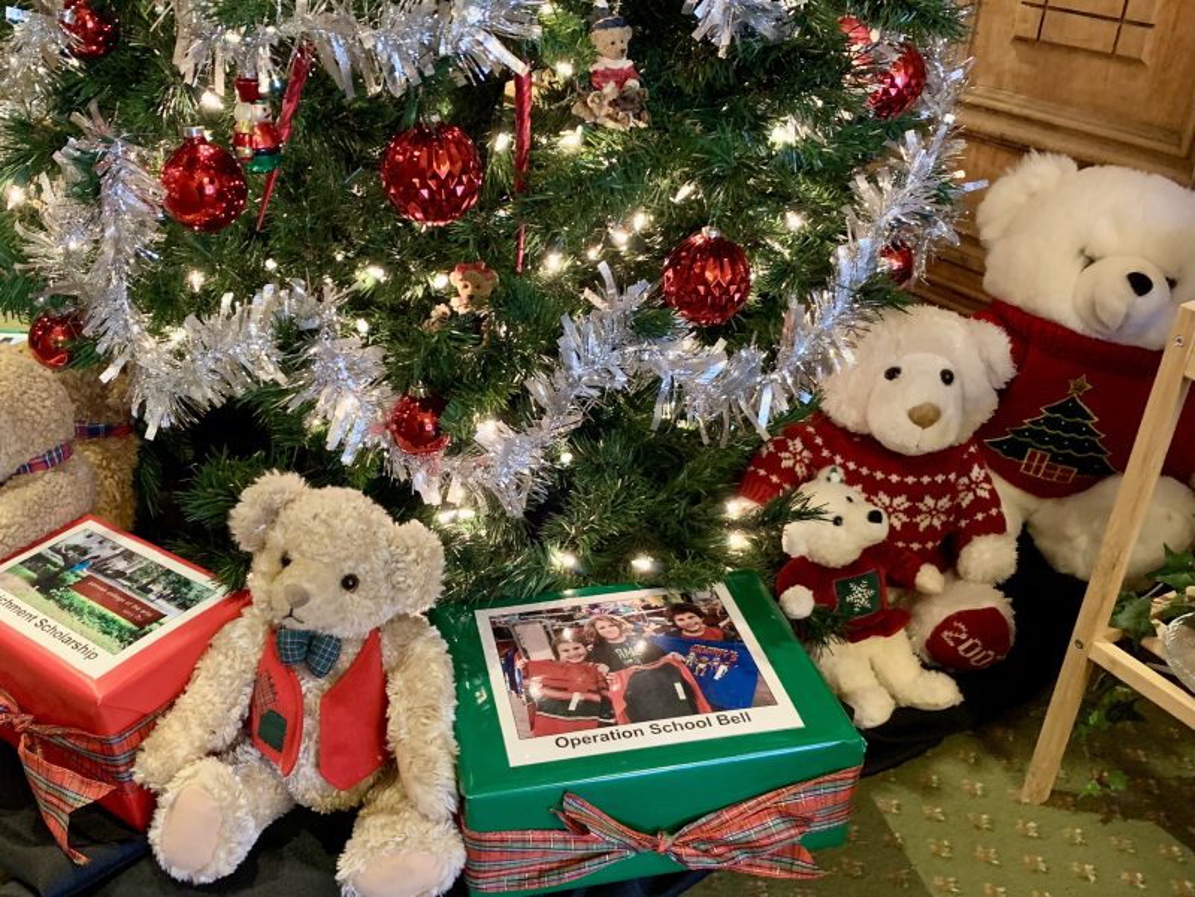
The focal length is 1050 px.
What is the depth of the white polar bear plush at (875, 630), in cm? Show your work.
Edge pixels: (829, 467), (931, 711)
Actual span ≈ 32.5 cm
Apparent span = √((931 - 829)² + (711 - 467)²) = 264 px
Depth = focal length × actual span / apparent span = 1050 × 32.5 / 264 = 129.3 cm
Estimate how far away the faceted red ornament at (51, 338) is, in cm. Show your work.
Edge pixels: (54, 314), (54, 369)
Actual span ≈ 5.9 cm
Apparent span = 369 - 314 = 55 px
Depth = focal length × actual span / apparent span = 1050 × 5.9 / 55 = 112.6 cm
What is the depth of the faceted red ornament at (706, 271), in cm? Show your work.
Edge pixels: (706, 227), (706, 326)
Actual span ≈ 9.3 cm
Apparent span = 326 - 227 = 99 px
Depth = focal length × actual span / apparent span = 1050 × 9.3 / 99 = 98.6 cm
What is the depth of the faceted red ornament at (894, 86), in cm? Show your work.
Edge pixels: (922, 55), (876, 117)
Actual span ≈ 8.3 cm
Apparent span = √((922 - 876)² + (117 - 55)²) = 77 px
Depth = focal length × actual span / apparent span = 1050 × 8.3 / 77 = 113.2 cm
